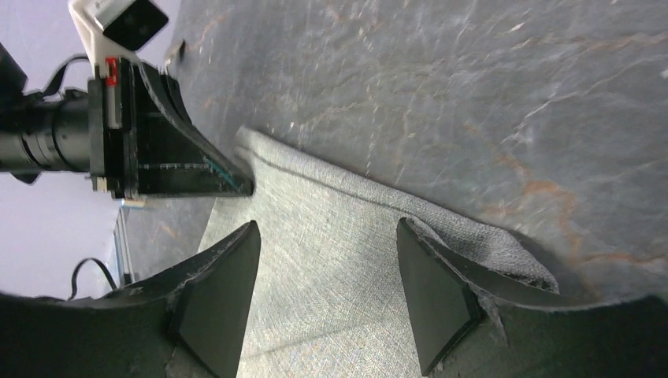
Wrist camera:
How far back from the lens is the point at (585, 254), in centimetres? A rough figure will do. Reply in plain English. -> The camera sees the point at (585, 254) at a depth of 10 cm.
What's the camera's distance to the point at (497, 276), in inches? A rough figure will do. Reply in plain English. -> The point at (497, 276) lies at roughly 3 in from the camera.
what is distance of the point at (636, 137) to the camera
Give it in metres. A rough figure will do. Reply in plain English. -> In camera coordinates, the point at (636, 137) has a depth of 0.10 m.
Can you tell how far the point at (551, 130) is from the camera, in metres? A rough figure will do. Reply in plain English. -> The point at (551, 130) sits 0.12 m from the camera.
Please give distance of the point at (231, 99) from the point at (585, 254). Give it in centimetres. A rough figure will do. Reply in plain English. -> Measured point to point, the point at (231, 99) and the point at (585, 254) are 31 cm apart.
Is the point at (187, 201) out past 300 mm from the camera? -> yes
